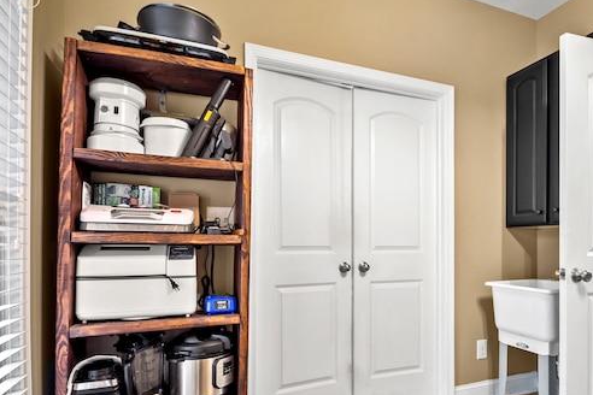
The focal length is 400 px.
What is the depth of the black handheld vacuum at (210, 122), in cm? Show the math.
Opposite edges: (231, 80), (185, 157)
Real size ≈ 36.7 cm
Apparent size = √((231 - 185)² + (157 - 80)²) = 90 px
Depth = focal length × real size / apparent size = 400 × 36.7 / 90 = 163.1 cm
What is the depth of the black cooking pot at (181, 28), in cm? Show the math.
Opposite edges: (137, 14), (220, 30)
Real size ≈ 32.8 cm
Apparent size = √((220 - 137)² + (30 - 14)²) = 85 px
Depth = focal length × real size / apparent size = 400 × 32.8 / 85 = 154.4 cm
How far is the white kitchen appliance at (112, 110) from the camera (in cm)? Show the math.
Opposite edges: (116, 78), (116, 151)
Real size ≈ 28.3 cm
Apparent size = 151 - 78 = 73 px
Depth = focal length × real size / apparent size = 400 × 28.3 / 73 = 155.1 cm
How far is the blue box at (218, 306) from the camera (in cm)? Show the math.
Opposite edges: (203, 305), (236, 305)
Real size ≈ 14.2 cm
Apparent size = 236 - 203 = 33 px
Depth = focal length × real size / apparent size = 400 × 14.2 / 33 = 172.1 cm
